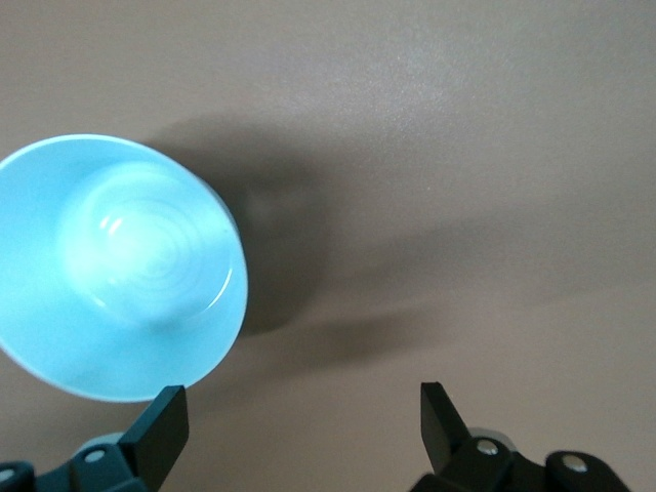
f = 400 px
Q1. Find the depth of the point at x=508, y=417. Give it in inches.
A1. Close to 9.6 inches.

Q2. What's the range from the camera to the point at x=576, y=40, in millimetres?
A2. Somewhere near 193 millimetres.

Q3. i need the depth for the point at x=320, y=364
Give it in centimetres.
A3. Depth: 23.6 centimetres.

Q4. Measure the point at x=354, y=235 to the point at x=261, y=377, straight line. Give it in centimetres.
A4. approx 10.3 centimetres

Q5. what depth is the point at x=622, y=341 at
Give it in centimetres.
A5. 23.2 centimetres.

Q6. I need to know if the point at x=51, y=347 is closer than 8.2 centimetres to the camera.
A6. No

